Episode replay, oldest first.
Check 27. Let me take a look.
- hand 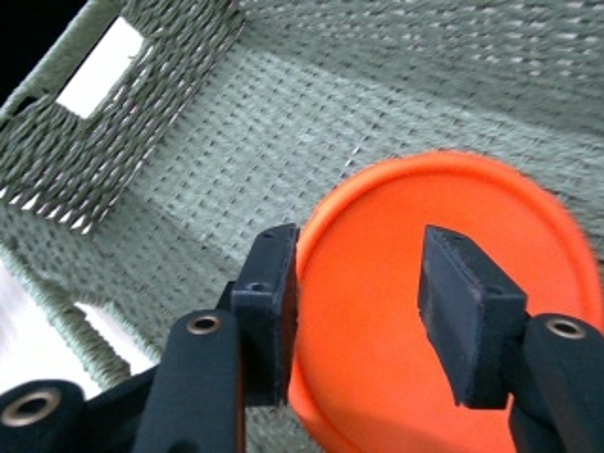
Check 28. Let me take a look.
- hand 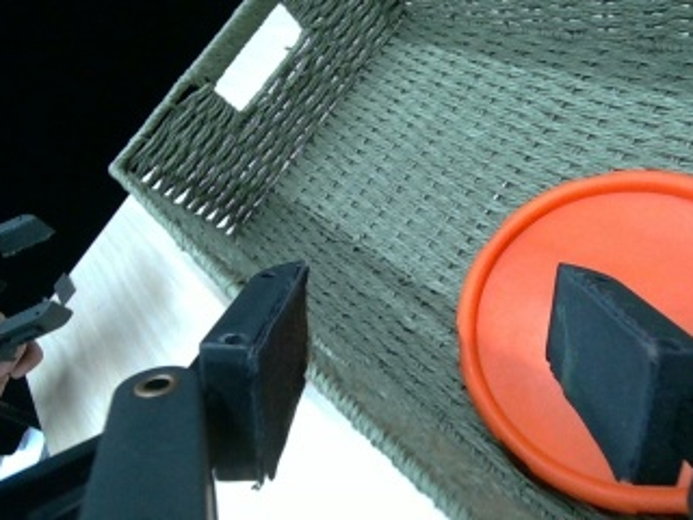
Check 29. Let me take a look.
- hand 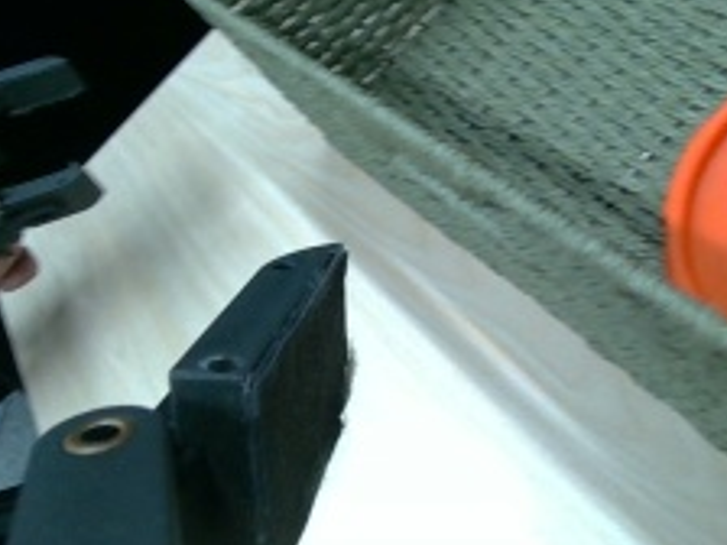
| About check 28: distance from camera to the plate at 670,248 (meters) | 0.201 |
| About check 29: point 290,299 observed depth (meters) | 0.086 |
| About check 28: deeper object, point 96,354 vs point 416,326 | point 96,354 |
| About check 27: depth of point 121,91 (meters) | 0.334 |
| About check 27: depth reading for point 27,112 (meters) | 0.295 |
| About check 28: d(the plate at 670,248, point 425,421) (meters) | 0.141 |
